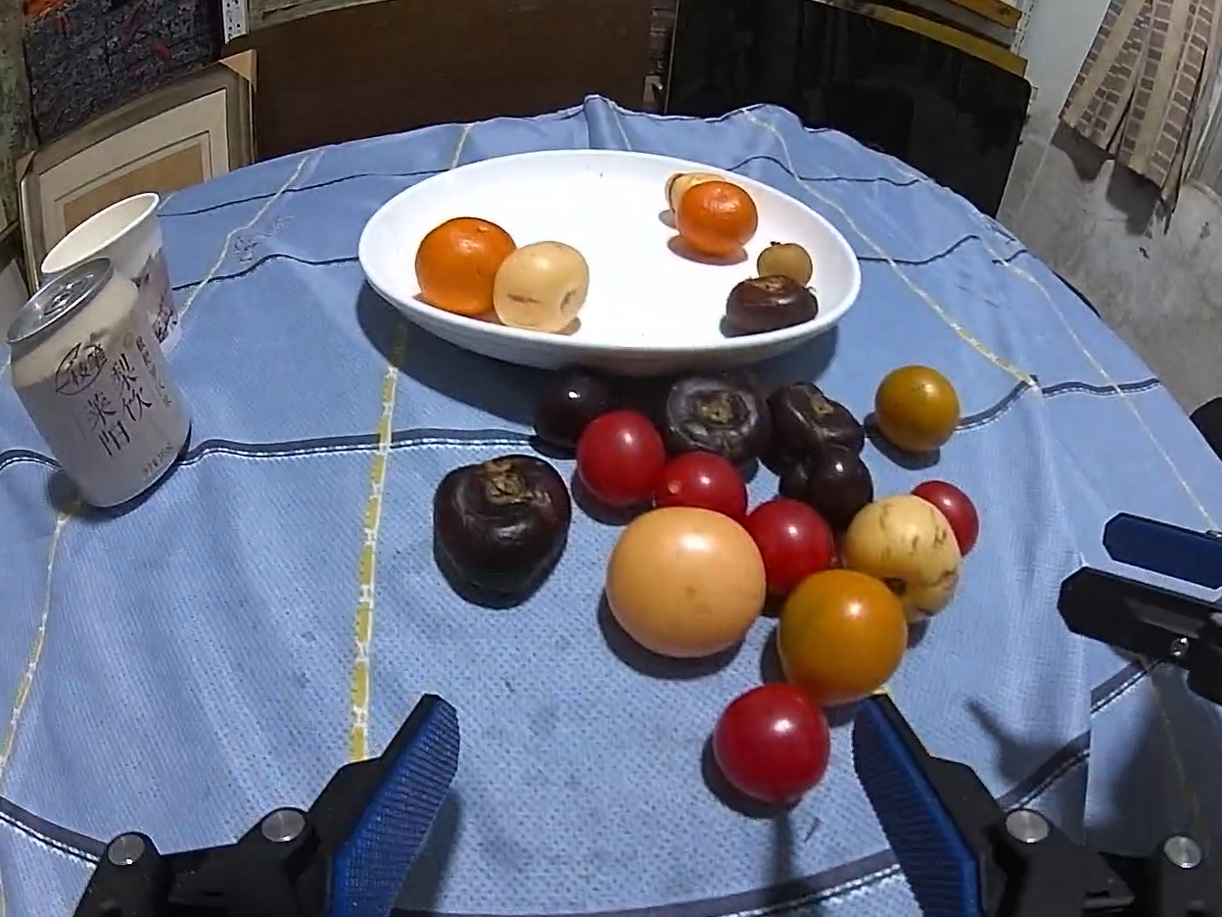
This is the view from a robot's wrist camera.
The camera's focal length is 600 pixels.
(1) To bring the largest horizontally closer to the orange tomato at pixel (841, 634), is moving it leftward in the image the wrong way?
Solution: yes
(2) Making a collage where they overlap and the real depth order is kept, which of the pale peach-coloured round fruit at pixel (684, 580) or the yellow-orange tomato at pixel (916, 407) goes in front?
Solution: the pale peach-coloured round fruit
(3) Lowering the maximum range of a depth filter until one of the pale peach-coloured round fruit at pixel (684, 580) or the yellow-orange tomato at pixel (916, 407) is dropped, which goes first?
Solution: the yellow-orange tomato
(4) Is the yellow-orange tomato at pixel (916, 407) neither left of the centre nor in the exact middle of the photo?
Solution: yes
